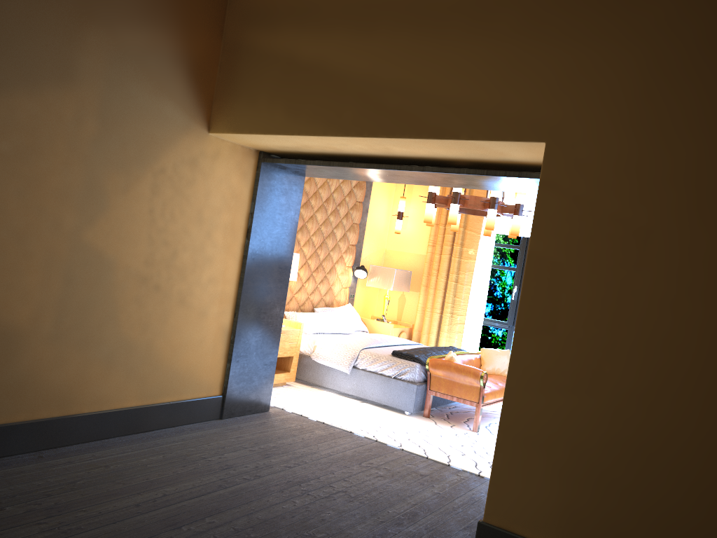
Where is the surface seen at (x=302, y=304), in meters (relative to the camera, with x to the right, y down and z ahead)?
(-0.69, 0.27, 7.64)

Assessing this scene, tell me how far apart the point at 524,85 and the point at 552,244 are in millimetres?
860

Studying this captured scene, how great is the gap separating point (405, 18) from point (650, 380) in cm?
244

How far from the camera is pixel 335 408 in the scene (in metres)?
6.01

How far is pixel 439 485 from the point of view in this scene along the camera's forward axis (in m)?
4.30

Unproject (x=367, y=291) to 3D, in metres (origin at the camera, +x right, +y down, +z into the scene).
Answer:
(0.14, 0.14, 9.02)

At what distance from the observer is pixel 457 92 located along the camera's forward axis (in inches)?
137

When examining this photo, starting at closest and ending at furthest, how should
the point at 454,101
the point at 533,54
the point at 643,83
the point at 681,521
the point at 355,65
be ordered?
1. the point at 681,521
2. the point at 643,83
3. the point at 533,54
4. the point at 454,101
5. the point at 355,65

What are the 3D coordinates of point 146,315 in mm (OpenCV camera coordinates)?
(-1474, 233, 4320)

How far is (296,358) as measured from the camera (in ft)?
21.9

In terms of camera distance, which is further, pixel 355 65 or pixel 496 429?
pixel 496 429

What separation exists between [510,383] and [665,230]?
106 cm

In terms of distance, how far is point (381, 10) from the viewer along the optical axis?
379cm

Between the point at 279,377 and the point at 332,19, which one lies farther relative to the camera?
the point at 279,377

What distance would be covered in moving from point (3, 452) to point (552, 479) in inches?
120

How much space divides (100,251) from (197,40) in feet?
5.32

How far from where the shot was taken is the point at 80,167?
3.75 metres

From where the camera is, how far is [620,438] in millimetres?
2935

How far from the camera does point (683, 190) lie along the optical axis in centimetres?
285

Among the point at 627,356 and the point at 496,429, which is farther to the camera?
the point at 496,429

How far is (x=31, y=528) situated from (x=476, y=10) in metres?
3.46

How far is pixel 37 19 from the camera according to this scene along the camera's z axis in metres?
3.41

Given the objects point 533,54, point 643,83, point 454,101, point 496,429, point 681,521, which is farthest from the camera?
point 496,429
